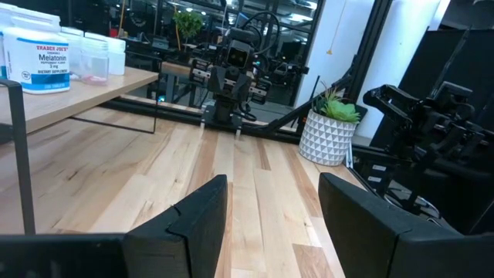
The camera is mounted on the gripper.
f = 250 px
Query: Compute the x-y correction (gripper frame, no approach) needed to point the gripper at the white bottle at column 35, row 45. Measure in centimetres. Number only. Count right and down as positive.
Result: -23.0, -6.1
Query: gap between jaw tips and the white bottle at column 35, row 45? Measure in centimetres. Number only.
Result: 29.4
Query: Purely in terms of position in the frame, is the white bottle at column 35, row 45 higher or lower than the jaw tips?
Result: higher
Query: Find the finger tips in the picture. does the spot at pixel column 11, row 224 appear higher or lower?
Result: lower
